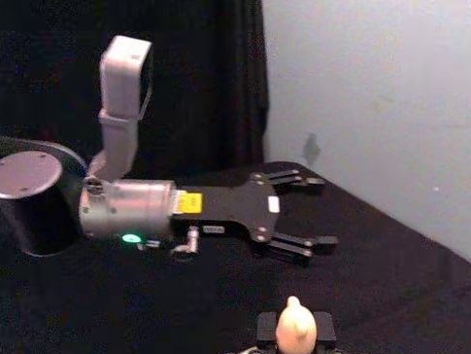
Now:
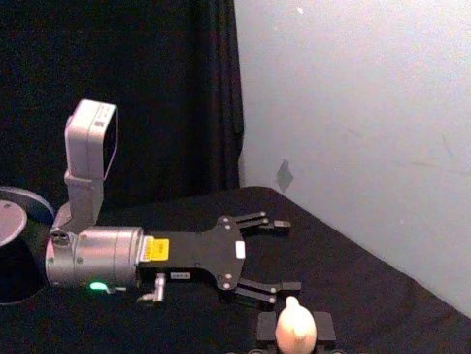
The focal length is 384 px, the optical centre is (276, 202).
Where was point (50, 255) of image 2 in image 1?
[85, 205]
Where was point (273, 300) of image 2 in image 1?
[309, 253]
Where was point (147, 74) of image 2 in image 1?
[172, 47]
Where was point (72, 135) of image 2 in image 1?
[108, 67]
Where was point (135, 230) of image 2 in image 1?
[167, 184]
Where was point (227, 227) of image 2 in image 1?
[260, 183]
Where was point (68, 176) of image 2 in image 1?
[103, 115]
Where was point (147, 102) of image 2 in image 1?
[172, 76]
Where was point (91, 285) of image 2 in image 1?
[124, 237]
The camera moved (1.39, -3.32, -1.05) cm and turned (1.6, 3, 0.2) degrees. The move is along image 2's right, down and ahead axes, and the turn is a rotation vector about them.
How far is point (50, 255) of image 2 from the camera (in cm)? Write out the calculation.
In image 1: (85, 205)
Lens distortion: small
Without the rotation = (85, 205) rotated by (-1.6, -3, -0.2) degrees = (59, 217)
Parallax in y = 217 − 255 = -38 px
Pixels from centre = 217 − 202 = 15 px
Depth = (focal length × move down − pixels from centre × move ahead) ÷ parallax = (384 × (-3.32) − 15 × (-1.05)) ÷ (-38) = (-1274.88 − (-15.75)) ÷ (-38) = -1259.13 ÷ (-38) = 33.1 cm
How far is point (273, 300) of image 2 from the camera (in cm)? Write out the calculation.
In image 1: (309, 253)
Lens distortion: small
Without the rotation = (309, 253) rotated by (-1.6, -3, -0.2) degrees = (289, 264)
Parallax in y = 264 − 300 = -36 px
Pixels from centre = 264 − 202 = 62 px
Depth = (focal length × move down − pixels from centre × move ahead) ÷ parallax = (384 × (-3.32) − 62 × (-1.05)) ÷ (-36) = (-1274.88 − (-65.1)) ÷ (-36) = -1209.78 ÷ (-36) = 33.6 cm
